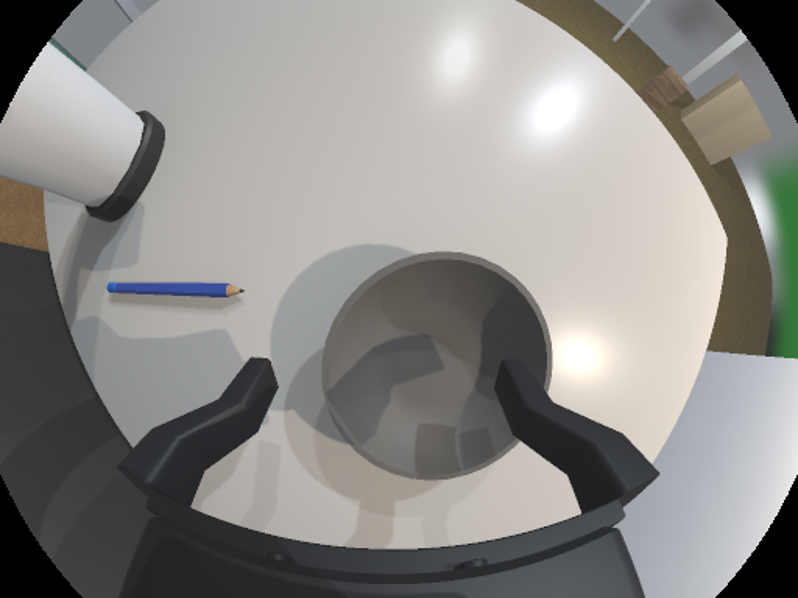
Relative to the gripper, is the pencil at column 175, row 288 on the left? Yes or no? yes
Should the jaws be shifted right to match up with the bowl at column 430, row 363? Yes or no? yes
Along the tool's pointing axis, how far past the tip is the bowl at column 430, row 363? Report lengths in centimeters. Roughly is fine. ~2cm
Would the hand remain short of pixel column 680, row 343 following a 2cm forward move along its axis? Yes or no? yes
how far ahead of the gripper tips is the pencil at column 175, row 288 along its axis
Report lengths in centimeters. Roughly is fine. ~3cm
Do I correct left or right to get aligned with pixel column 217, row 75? left
